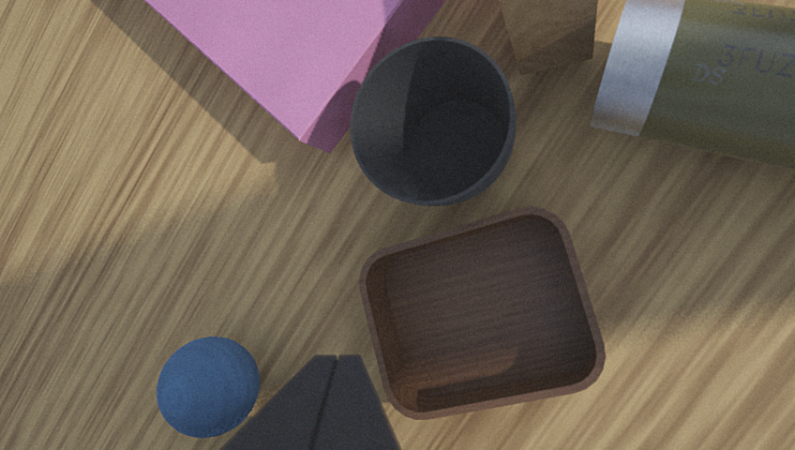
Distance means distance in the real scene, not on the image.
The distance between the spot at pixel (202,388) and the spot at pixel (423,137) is 12.9 centimetres.
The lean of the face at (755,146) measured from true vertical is 22 deg.
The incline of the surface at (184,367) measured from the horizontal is 36 deg.
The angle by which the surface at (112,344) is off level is 0 deg.
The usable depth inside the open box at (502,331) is 2.1 centimetres.
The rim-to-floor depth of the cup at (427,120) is 4.1 centimetres.
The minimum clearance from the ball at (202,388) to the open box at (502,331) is 5.7 centimetres.
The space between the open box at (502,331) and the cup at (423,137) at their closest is 0.8 centimetres.
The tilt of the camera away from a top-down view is 19 deg.
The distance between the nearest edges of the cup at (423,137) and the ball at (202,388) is 9.3 centimetres.
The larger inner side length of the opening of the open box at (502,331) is 7.1 centimetres.
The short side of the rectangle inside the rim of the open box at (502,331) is 5.6 centimetres.
